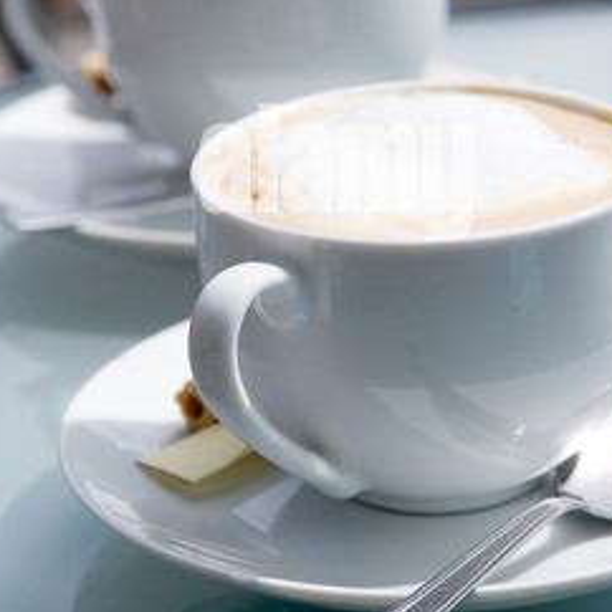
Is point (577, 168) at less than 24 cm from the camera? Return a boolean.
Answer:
False
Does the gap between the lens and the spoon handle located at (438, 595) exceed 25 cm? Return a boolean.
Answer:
True
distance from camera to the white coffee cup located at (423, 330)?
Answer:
About 53.7 cm.
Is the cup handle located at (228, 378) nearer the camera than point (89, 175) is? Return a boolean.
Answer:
True
